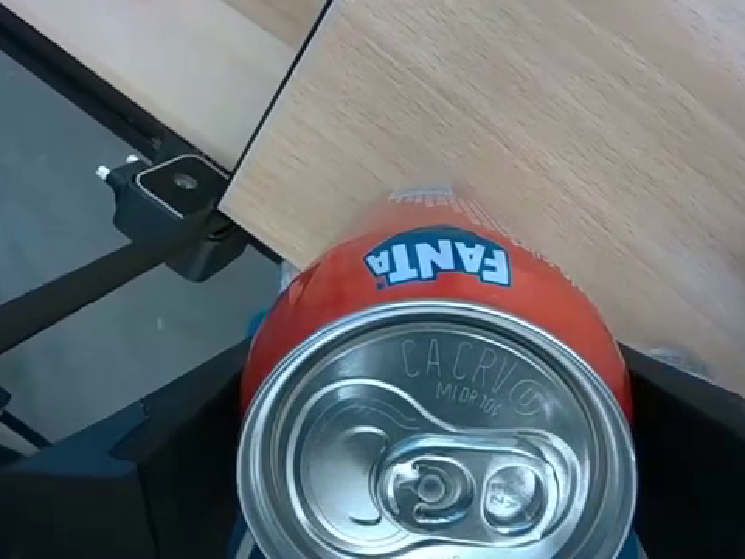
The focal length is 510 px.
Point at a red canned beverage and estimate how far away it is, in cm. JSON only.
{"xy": [436, 404], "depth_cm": 7.1}
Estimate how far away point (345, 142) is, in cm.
18.2
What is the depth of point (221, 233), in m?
0.20
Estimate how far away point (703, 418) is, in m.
0.07
